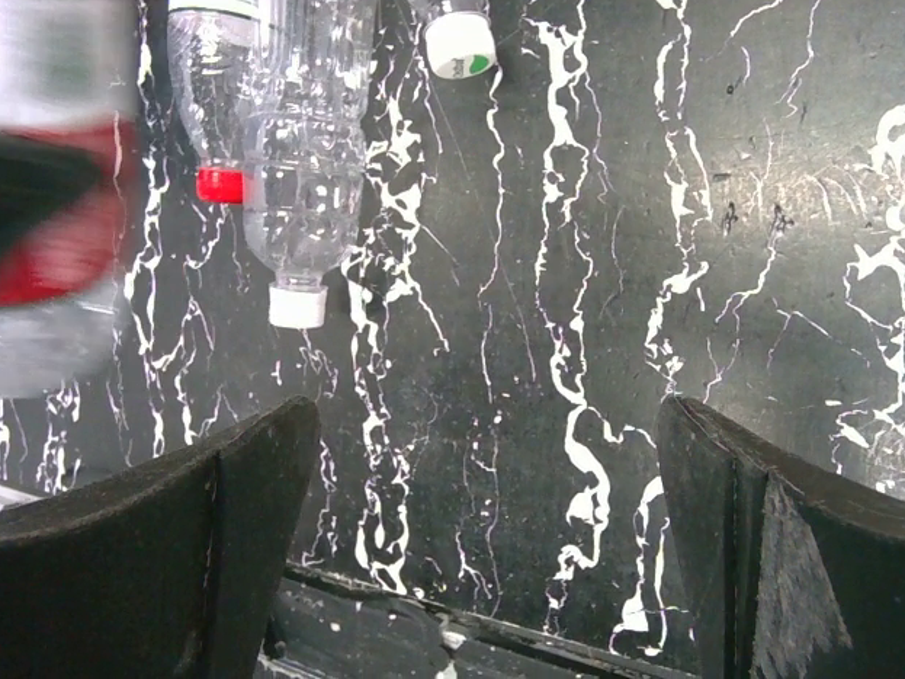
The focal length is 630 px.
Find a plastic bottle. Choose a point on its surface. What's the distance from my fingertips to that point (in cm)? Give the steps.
Where the fingertips would meet: pixel (484, 409), depth ≈ 14.9 cm
Plastic bottle: pixel (307, 147), depth ≈ 32.6 cm
Ahead = object depth - fingertip depth = 32.6 - 14.9 = 17.7 cm
Right of the fingertips ≈ -10.2 cm
Down from the fingertips ≈ -11.5 cm
Distance = √(ahead² + right² + down²) = √(17.7² + (-10.2)² + (-11.5)²) = 23.4 cm
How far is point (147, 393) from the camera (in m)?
0.479
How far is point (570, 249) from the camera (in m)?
0.324
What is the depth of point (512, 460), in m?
0.350
